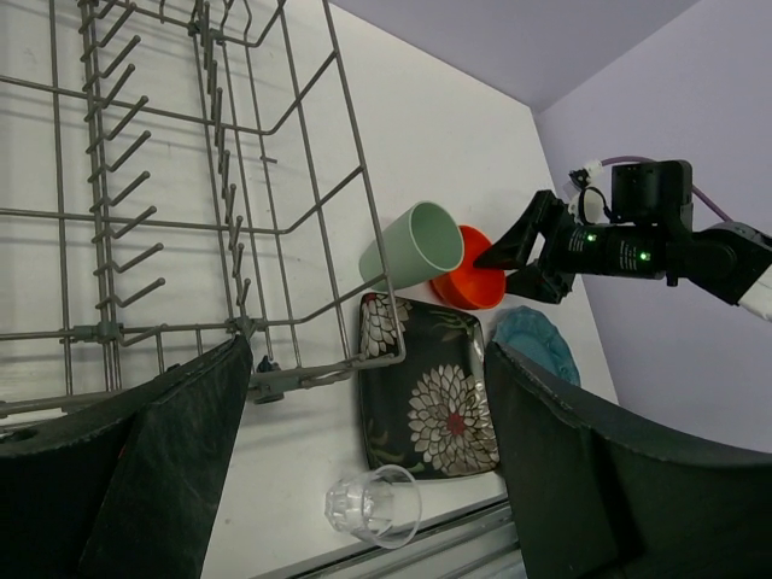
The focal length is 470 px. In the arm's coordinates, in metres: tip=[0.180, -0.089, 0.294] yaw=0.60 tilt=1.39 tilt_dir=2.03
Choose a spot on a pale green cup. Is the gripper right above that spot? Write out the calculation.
Pale green cup: at (408, 246)
Going straight down, the gripper lands at: (142, 445)
Gap right in the picture ~ 0.181 m
Gap up in the picture ~ 0.199 m
Picture right, in the arm's axes = (cos(yaw), sin(yaw)) = (cos(0.60), sin(0.60)) = (0.825, 0.565)
Picture up, in the arm's axes = (-sin(yaw), cos(yaw)) = (-0.565, 0.825)
Move = gap right * picture right + gap up * picture up = 0.181 * (0.825, 0.565) + 0.199 * (-0.565, 0.825) = (0.037, 0.266) m
Target = tip + move = (0.180, -0.089) + (0.037, 0.266) = (0.217, 0.177) m
Distance to move = sqrt(0.037**2 + 0.266**2) = 0.269 m
Lined up (within 0.02 m)? 0.269 >= 0.02, so no
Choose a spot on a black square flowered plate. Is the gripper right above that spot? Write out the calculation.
Black square flowered plate: at (427, 425)
Going straight down, the gripper lands at: (142, 445)
Gap right in the picture ~ 0.283 m
Gap up in the picture ~ 0.050 m
Picture right, in the arm's axes = (cos(yaw), sin(yaw)) = (cos(0.60), sin(0.60)) = (0.825, 0.565)
Picture up, in the arm's axes = (-sin(yaw), cos(yaw)) = (-0.565, 0.825)
Move = gap right * picture right + gap up * picture up = 0.283 * (0.825, 0.565) + 0.050 * (-0.565, 0.825) = (0.205, 0.201) m
Target = tip + move = (0.180, -0.089) + (0.205, 0.201) = (0.385, 0.112) m
Distance to move = sqrt(0.205**2 + 0.201**2) = 0.287 m
Lined up (within 0.02 m)? 0.287 >= 0.02, so no
